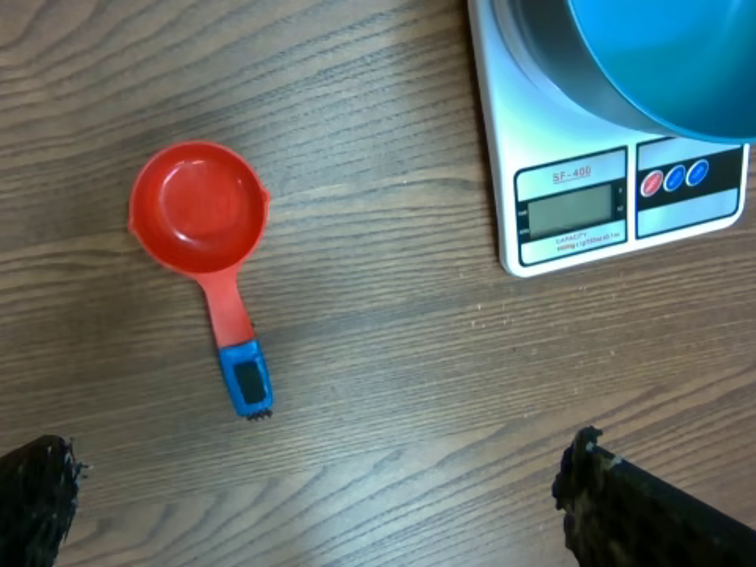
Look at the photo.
From the camera, how far is the scale near <615, 202>? Answer in centimetres. Digits only.

28.8

Q: how far are the fingertips from the scoop near <199, 202>? Answer in centimetres. Digits only.

19.8

lateral delta fingertips to the scale near <615, 202>
Answer in centimetres. Digits only. Count right as positive.

16.5

